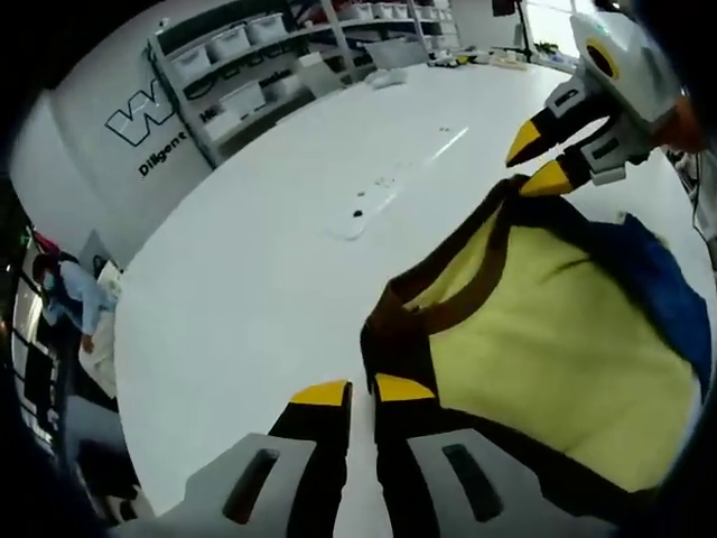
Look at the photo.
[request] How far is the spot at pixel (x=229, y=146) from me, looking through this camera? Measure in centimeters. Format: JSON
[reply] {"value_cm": 163.2}
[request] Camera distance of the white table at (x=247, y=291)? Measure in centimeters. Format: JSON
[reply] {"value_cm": 22.7}
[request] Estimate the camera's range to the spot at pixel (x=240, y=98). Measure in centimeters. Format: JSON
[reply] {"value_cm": 137.2}
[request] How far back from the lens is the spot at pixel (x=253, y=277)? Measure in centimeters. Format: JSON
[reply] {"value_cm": 23.7}
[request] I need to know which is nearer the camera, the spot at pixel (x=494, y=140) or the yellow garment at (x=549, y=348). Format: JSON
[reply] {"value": "yellow garment at (x=549, y=348)"}
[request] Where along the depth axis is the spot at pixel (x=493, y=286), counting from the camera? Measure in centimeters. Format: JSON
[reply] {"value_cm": 15.6}
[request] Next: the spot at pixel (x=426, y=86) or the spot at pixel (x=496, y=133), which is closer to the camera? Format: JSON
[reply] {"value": "spot at pixel (x=496, y=133)"}
